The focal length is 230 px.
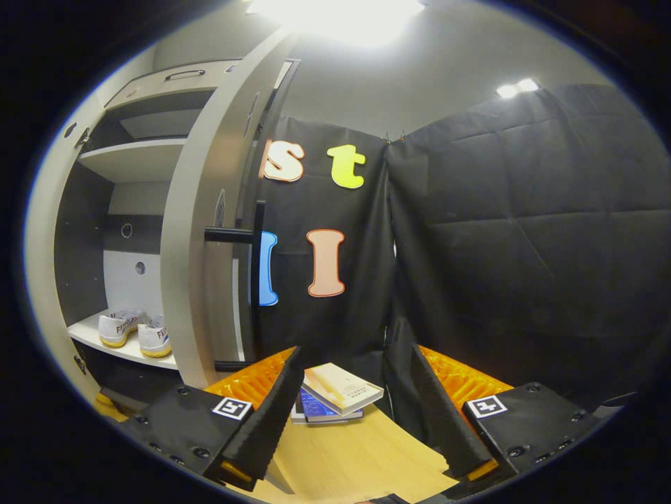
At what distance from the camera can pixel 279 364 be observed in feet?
0.39

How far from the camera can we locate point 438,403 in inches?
2.86

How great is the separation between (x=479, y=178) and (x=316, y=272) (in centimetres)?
78.1

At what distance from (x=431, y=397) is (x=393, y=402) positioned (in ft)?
3.65

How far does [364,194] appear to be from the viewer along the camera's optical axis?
1110 mm

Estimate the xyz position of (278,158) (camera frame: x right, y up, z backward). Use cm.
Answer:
(-27.1, 48.5, -92.7)

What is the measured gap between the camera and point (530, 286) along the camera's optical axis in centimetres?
42.9

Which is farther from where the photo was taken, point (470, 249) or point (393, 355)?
point (393, 355)

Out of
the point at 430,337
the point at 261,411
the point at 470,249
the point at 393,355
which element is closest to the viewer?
the point at 261,411

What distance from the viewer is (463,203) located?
2.248 ft

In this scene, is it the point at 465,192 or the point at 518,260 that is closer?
the point at 518,260

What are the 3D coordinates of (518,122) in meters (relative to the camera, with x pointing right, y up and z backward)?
(0.627, 0.537, -0.449)

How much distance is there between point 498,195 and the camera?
0.56 metres

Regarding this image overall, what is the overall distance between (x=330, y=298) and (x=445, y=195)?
69.3cm

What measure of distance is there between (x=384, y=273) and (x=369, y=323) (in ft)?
0.95

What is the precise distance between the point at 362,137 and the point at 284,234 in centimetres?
80.7

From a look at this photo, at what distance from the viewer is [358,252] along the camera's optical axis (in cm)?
106.3

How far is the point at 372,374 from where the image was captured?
37.68 inches

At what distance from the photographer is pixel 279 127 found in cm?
95.8

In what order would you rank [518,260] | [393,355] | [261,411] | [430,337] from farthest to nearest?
[393,355], [430,337], [518,260], [261,411]

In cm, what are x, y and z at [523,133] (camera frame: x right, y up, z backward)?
(61.6, 47.0, -44.4)

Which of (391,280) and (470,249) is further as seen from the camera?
(391,280)

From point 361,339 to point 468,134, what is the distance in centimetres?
115.6
